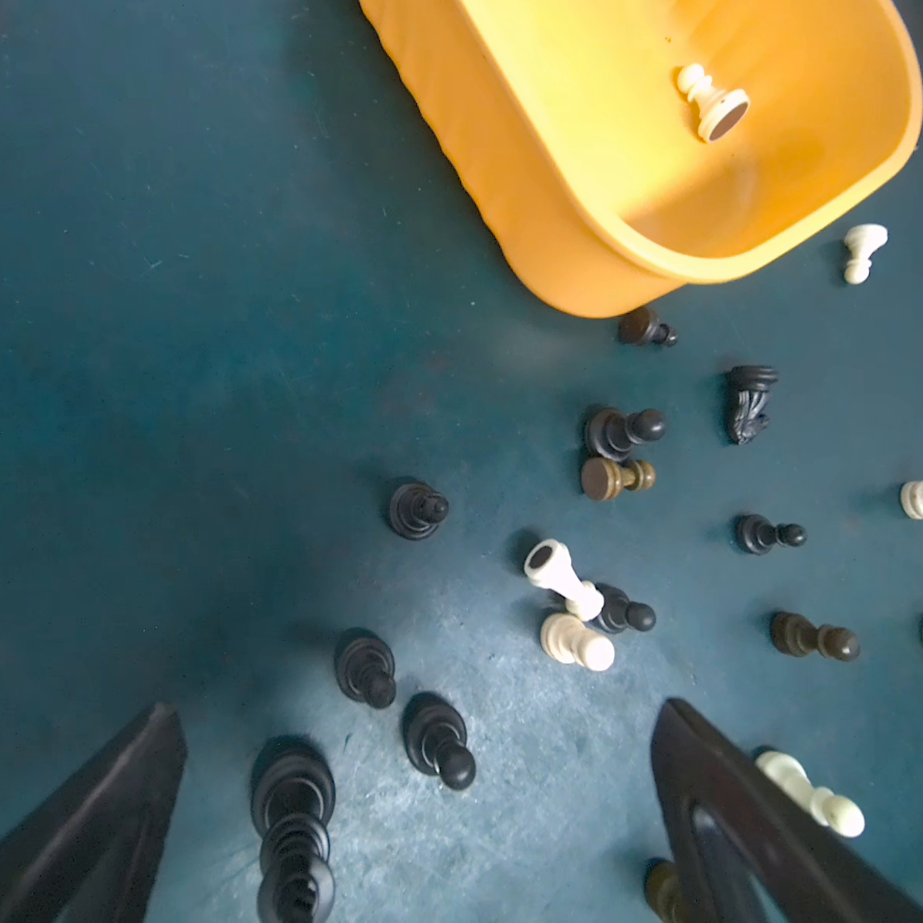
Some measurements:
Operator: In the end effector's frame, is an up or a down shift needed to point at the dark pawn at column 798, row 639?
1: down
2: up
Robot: 1: down
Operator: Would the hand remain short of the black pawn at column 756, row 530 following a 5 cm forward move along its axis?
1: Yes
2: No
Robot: 1: Yes
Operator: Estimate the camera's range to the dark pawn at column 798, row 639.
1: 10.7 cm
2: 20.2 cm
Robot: 2: 20.2 cm
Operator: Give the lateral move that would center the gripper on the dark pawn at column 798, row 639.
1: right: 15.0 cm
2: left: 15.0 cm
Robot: 1: right: 15.0 cm
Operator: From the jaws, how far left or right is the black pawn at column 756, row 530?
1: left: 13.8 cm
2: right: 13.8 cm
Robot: 2: right: 13.8 cm
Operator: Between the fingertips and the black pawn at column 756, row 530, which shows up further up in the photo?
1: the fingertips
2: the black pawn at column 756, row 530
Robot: 2: the black pawn at column 756, row 530
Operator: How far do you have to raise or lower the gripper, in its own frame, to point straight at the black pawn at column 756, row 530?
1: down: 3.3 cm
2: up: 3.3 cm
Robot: 1: down: 3.3 cm
